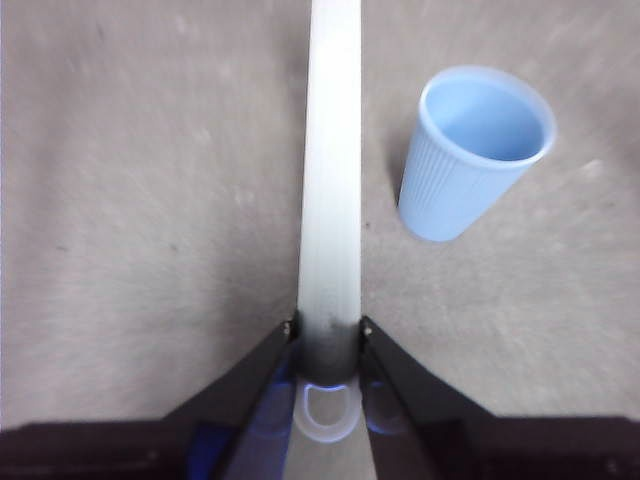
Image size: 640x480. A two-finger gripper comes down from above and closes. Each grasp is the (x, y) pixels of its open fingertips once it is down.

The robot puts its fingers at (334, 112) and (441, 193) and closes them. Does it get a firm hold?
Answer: No

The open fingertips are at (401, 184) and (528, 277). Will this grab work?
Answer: No

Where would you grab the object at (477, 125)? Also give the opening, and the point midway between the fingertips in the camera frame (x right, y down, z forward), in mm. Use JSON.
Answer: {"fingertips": [[407, 118], [527, 188]], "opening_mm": 90, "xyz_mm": [90, -58, 298]}

